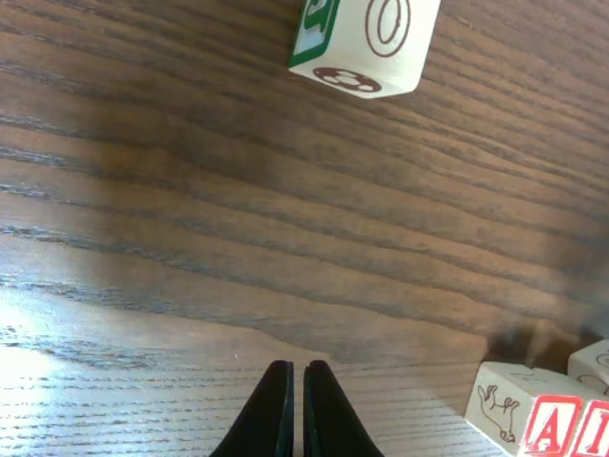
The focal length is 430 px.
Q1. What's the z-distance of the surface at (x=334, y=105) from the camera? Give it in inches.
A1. 6

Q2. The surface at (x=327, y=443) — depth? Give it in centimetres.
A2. 6

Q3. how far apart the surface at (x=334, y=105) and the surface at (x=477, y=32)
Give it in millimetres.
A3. 68

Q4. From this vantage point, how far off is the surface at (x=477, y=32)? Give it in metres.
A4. 0.17

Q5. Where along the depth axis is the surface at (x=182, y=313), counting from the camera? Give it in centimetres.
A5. 14

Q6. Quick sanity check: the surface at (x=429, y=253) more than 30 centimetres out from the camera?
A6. No

